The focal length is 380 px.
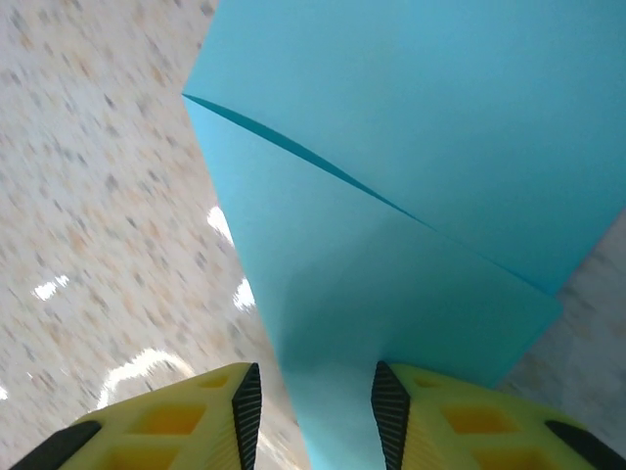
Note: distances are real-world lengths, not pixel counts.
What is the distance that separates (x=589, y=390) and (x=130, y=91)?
0.130 metres

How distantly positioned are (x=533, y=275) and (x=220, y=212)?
0.074 meters

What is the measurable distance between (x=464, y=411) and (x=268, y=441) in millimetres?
62

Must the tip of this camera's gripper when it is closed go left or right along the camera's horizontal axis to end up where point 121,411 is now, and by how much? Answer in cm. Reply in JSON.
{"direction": "left", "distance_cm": 3.5}

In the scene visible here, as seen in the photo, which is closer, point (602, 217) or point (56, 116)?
point (602, 217)

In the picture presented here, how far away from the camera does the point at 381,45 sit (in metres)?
0.078

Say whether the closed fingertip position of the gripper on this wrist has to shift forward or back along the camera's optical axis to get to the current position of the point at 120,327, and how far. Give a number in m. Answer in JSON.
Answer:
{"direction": "forward", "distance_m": 0.026}

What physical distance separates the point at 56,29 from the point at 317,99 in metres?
0.081

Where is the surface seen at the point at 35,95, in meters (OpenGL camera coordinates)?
(-0.083, 0.043, -0.113)

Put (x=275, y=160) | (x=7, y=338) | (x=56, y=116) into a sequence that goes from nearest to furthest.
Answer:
(x=275, y=160), (x=56, y=116), (x=7, y=338)

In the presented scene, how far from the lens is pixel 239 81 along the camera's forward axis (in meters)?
0.090

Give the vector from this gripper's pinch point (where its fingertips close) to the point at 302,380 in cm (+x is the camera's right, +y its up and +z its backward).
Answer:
(-0.4, -0.2, -0.7)

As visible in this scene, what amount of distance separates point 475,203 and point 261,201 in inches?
1.91

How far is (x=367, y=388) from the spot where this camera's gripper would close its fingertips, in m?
0.012

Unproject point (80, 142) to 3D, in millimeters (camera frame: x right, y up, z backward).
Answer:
(-68, 28, -111)

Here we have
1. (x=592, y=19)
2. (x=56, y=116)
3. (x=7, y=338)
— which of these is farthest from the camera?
(x=7, y=338)

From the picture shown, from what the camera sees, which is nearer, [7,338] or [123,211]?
[123,211]

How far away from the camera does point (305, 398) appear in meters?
0.101

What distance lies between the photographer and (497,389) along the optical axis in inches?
3.35

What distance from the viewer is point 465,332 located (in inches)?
3.26

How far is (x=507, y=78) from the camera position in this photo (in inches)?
2.83

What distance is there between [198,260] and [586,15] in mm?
99

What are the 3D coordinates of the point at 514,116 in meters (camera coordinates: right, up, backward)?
(0.038, 0.023, -0.073)

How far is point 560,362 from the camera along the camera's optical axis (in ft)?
0.262

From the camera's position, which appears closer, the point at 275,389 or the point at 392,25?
the point at 392,25

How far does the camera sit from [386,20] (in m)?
0.077

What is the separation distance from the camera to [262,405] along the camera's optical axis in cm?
10.7
